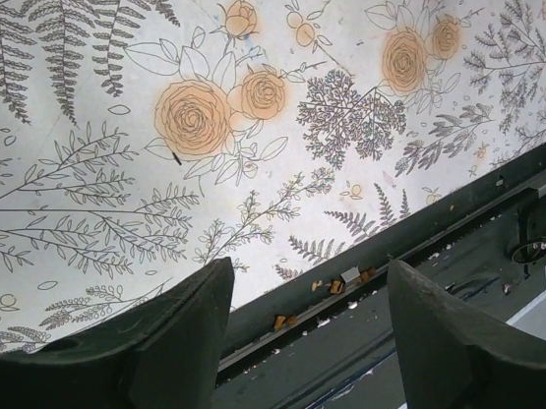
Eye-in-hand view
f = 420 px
Prompt: What distance is pixel <313, 92> from the camera at? Use m. Use a full sentence.
Response: The camera sees pixel <313, 92> at a depth of 0.251 m.

Prompt: camera to pixel <176, 106> distance pls
Use m. Use a full sentence.
Response: Pixel <176, 106> lies at roughly 0.219 m from the camera.

Prompt: When you look at this picture and think about how far things are from the camera, which would you say is nearer, pixel <195, 39> or pixel <403, 190>? Use a full sentence.
Response: Between pixel <195, 39> and pixel <403, 190>, the one that comes first in depth is pixel <195, 39>.

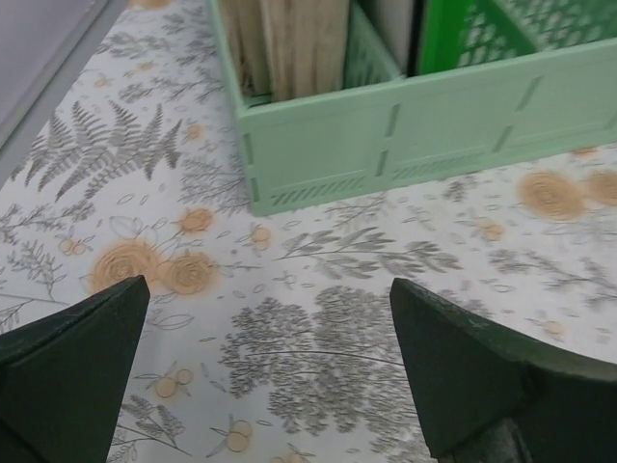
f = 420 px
Prompt: What distance is pixel <491, 40> from the camera at? Use m. Use a full sentence.
Response: The camera sees pixel <491, 40> at a depth of 0.262 m.

Prompt: camera to pixel <246, 417> distance pls
Use m. Use a full sentence.
Response: Pixel <246, 417> lies at roughly 0.208 m from the camera.

Prompt: When you look at this picture and think about how far things are from the camera, which would you say is nearer, pixel <450, 287> or pixel <98, 157>? Use a full sentence.
Response: Between pixel <450, 287> and pixel <98, 157>, the one that comes first in depth is pixel <450, 287>.

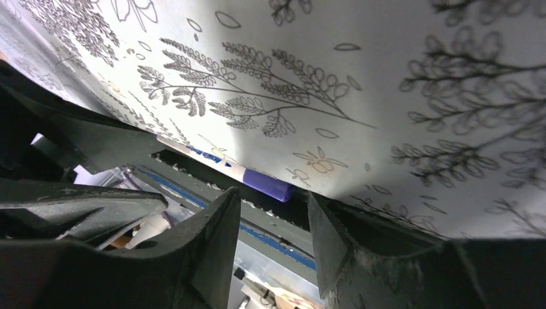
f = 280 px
Prompt: What distance is pixel <230, 217> from the camera at? Use m. Use a full sentence.
Response: The camera sees pixel <230, 217> at a depth of 0.116 m.

Prompt: camera to pixel <135, 203> distance pls
Use m. Use a full sentence.
Response: Pixel <135, 203> lies at roughly 0.171 m from the camera.

Prompt: When you look at this picture and think about how far things are from the camera, which would you say is nearer, pixel <71, 78> or pixel <182, 80>? Use a full sentence.
Response: Between pixel <71, 78> and pixel <182, 80>, the one that comes first in depth is pixel <182, 80>.

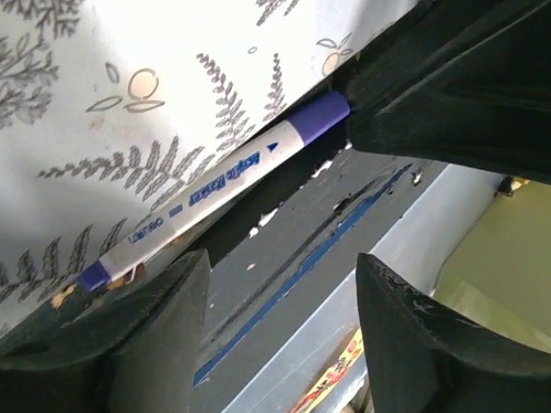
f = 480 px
Prompt: What distance is pixel <179, 30> from the camera at? Use m. Use a full sentence.
Response: The camera sees pixel <179, 30> at a depth of 0.102 m.

Prompt: camera to pixel <207, 91> distance pls
Use m. Use a full sentence.
Response: Pixel <207, 91> lies at roughly 0.119 m from the camera.

Prompt: When you look at this picture and think about how far things are from the camera, which would you say is nearer, pixel <493, 81> or pixel <517, 359>? Use a full sentence.
Response: Between pixel <493, 81> and pixel <517, 359>, the one that comes first in depth is pixel <517, 359>.

